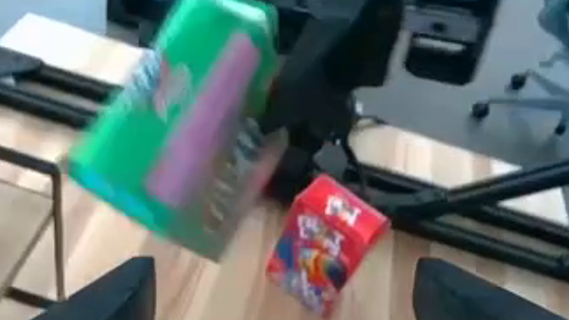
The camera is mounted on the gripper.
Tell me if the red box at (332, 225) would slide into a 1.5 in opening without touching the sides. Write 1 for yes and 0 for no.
0
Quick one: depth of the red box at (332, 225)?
Approximately 47.8 cm
